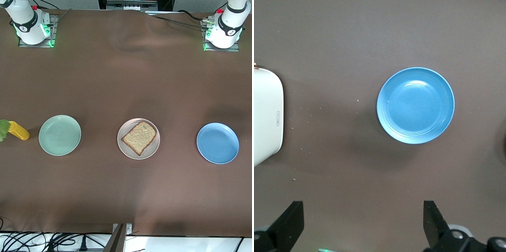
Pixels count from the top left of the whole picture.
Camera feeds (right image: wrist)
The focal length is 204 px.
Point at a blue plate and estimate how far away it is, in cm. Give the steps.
Pixel: (415, 105)
Opposite edges: (387, 133), (443, 77)
Span in the image = √((443 - 387)² + (133 - 77)²) = 79 px
True span ≈ 19.8 cm
Depth = focal length × true span / span in the image = 204 × 19.8 / 79 = 51.1 cm
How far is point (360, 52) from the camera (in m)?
0.51
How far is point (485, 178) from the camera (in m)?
0.59
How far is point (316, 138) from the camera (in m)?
0.57
